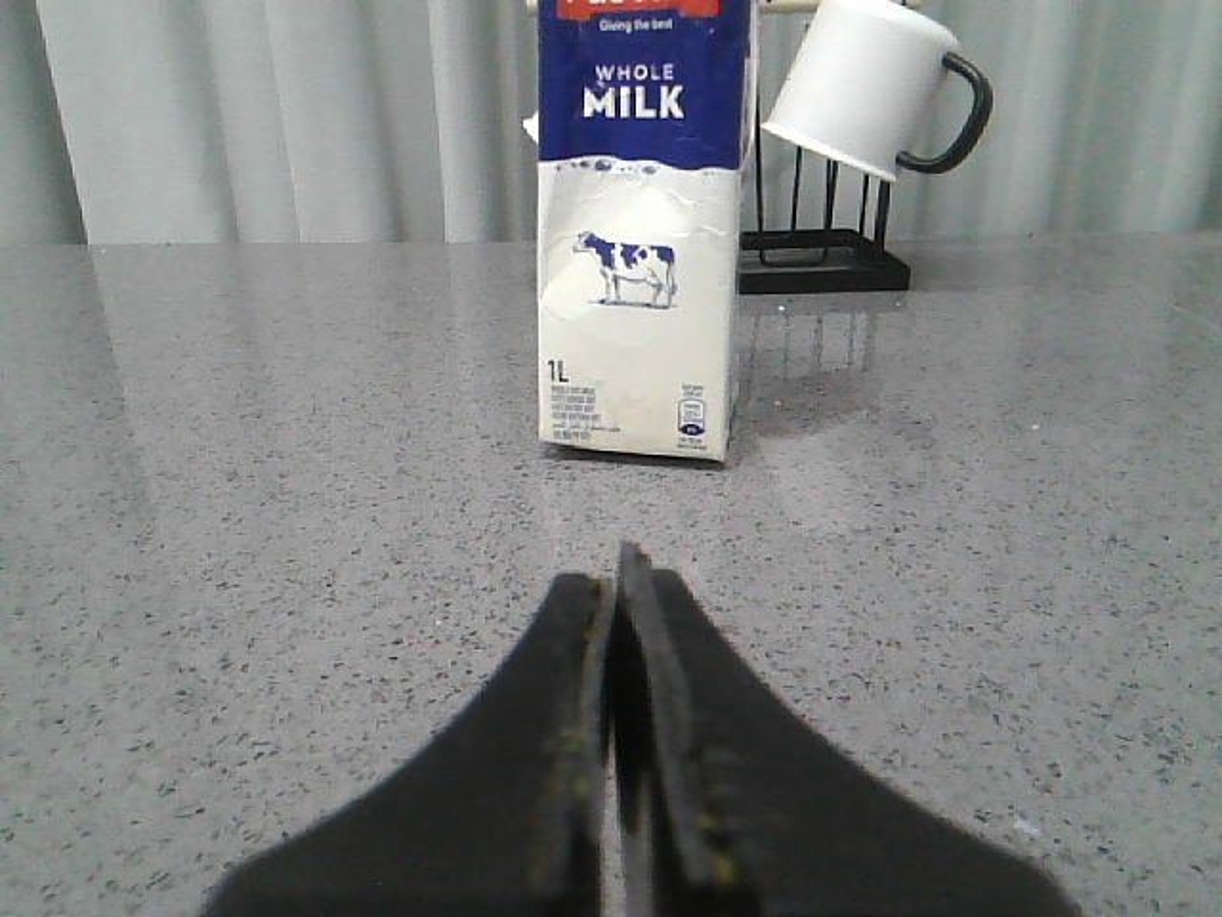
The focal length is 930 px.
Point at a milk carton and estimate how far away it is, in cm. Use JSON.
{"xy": [646, 81], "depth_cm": 31.9}
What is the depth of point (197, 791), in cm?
21.4
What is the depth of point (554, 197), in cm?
33.8
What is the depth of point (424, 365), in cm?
48.6
